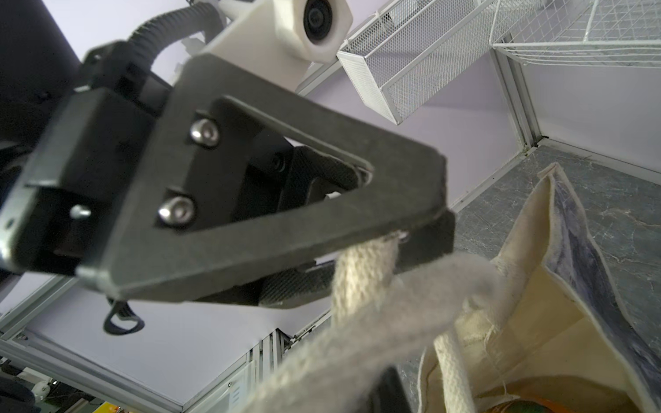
In this picture, how far from the camera is the spot at column 94, row 390? Roughly is fine. Say it as you would aloud.
Answer:
Twenty-six inches.
Find the distance between the spot at column 149, row 336 and the spot at column 198, row 160. Roughly is fine. Say it as you would aloud.
Answer:
Twenty-nine inches.
what depth is the spot at column 136, row 370 at
Roughly is fine. Say it as you would aloud.
Answer:
Twenty-eight inches.
Tell me how far into the scene the spot at column 527, row 112 sits, measured from the camera. Roughly is fine. Say it as you would aloud.
Answer:
Twenty-three inches.
Could you figure out which of the spot at column 149, row 336 and the spot at column 198, row 160 is farther away?
Answer:
The spot at column 149, row 336.
From the camera's viewpoint, is the spot at column 353, row 73 closer in than the spot at column 334, row 37? (yes/no)
Answer:
No.
